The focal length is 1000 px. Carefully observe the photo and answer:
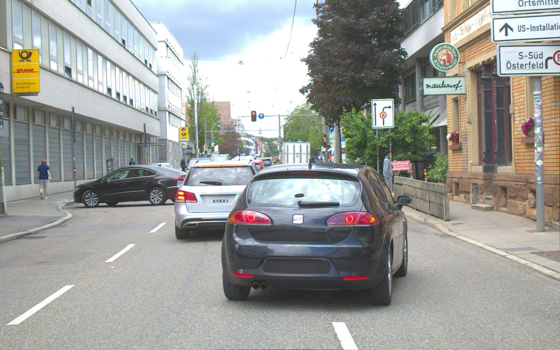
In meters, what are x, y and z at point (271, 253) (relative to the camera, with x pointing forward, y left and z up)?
(9.42, 0.06, -0.77)

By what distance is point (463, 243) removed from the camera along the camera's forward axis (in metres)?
18.5

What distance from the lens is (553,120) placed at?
19933mm

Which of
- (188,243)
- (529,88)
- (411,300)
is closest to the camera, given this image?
(411,300)

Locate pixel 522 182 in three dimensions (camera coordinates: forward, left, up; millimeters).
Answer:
(22286, -5445, -238)

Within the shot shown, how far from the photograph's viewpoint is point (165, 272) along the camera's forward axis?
1357 cm

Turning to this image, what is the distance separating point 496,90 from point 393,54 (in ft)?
67.5

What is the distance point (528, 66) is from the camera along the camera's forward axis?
18548 mm

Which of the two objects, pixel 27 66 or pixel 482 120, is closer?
pixel 482 120

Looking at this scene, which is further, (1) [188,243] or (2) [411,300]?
(1) [188,243]

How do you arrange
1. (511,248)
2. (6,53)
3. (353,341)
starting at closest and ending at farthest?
(353,341) < (511,248) < (6,53)

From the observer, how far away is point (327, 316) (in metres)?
9.59

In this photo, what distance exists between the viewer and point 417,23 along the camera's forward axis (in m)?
57.1

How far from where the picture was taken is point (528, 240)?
1766 cm

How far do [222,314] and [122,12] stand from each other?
58411 mm

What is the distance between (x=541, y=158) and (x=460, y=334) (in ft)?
41.9

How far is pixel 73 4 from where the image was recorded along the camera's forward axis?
1906 inches

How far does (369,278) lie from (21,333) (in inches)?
129

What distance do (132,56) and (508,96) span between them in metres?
47.6

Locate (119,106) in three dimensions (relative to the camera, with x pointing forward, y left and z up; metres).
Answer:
(62.24, 9.87, 4.03)

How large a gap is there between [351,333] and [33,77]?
1213 inches

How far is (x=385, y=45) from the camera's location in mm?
50686

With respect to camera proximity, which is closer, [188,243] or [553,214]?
[188,243]
